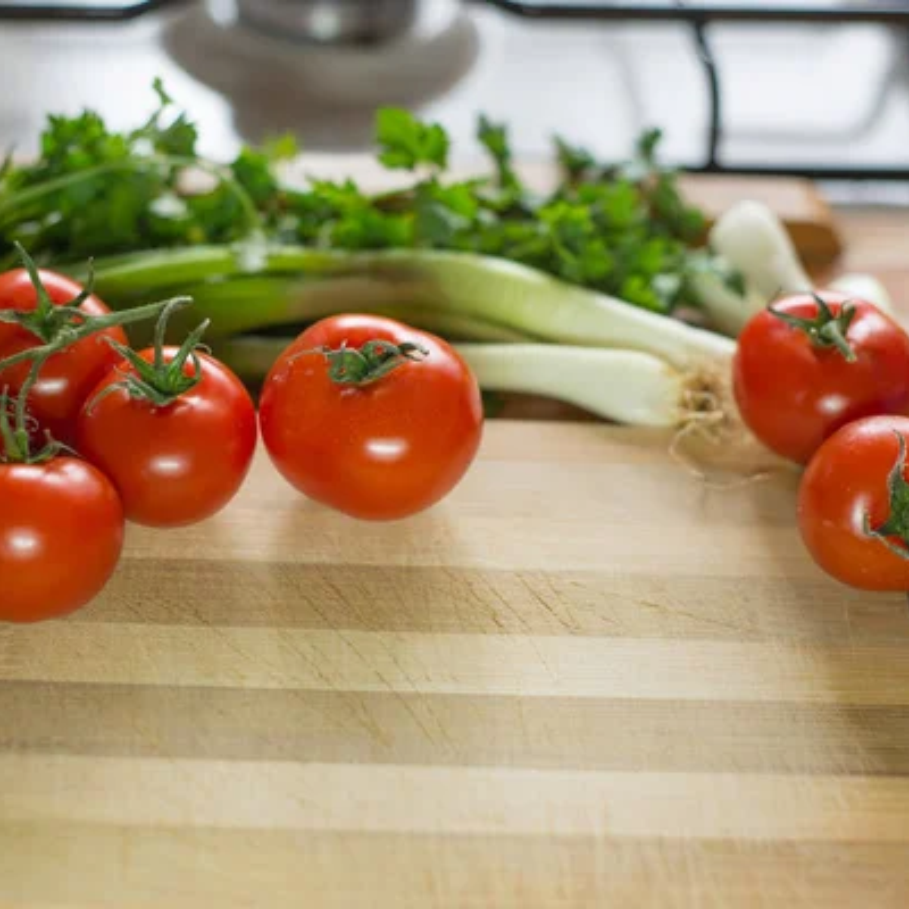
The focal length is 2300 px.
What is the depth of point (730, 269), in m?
0.821
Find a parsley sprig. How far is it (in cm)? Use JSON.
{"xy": [319, 212], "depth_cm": 81.6}
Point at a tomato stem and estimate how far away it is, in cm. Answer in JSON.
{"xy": [51, 330], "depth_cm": 68.5}
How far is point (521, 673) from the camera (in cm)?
68.1
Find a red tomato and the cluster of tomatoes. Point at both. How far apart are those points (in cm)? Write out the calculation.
Red tomato: pixel (371, 421), depth ≈ 69.2 cm
Cluster of tomatoes: pixel (130, 435), depth ≈ 68.2 cm
Gap across the image ≈ 7.1 cm
Depth gap = 69.2 - 68.2 = 1.0 cm
Straight-line distance = √(gap across the image² + depth gap²) = √(7.1² + 1.0²) = 7.2 cm
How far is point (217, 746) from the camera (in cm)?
65.8
